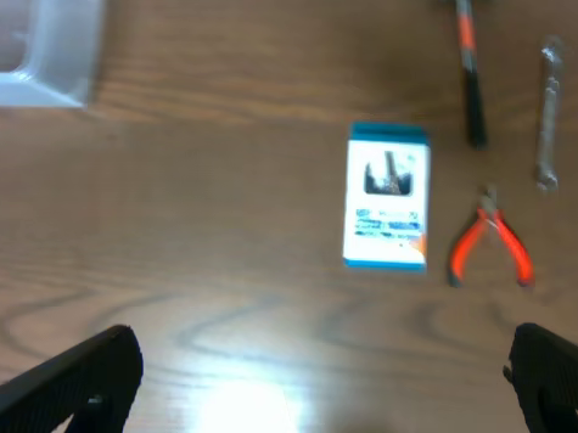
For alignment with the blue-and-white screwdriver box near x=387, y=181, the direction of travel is right.
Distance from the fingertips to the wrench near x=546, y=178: 0.389 metres.
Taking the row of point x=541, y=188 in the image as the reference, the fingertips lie below it.
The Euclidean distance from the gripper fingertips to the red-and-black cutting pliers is 0.344 metres.
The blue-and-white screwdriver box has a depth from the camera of 0.385 metres.
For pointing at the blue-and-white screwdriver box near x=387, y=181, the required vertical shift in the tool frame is down.
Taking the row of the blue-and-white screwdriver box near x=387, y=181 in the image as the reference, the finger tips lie below it.
